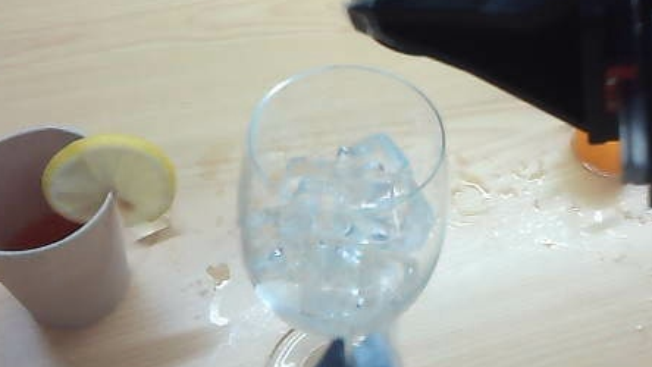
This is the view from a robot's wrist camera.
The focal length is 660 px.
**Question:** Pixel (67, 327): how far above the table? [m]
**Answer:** Pixel (67, 327) is 0.000 metres above the table.

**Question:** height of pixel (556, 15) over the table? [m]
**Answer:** Relative to the table, the height of pixel (556, 15) is 0.255 metres.

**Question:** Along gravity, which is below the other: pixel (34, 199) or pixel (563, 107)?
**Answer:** The one that's lower is pixel (34, 199).

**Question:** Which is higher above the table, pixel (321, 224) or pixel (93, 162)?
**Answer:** Of pixel (321, 224) and pixel (93, 162), pixel (321, 224) is higher.

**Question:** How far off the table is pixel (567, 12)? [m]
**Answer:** Pixel (567, 12) is 0.257 metres above the table.

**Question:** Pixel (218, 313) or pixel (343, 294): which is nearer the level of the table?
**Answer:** Of pixel (218, 313) and pixel (343, 294), pixel (218, 313) is lower.

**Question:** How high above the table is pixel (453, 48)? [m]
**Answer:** Measured up from the table, pixel (453, 48) is at 0.229 metres.

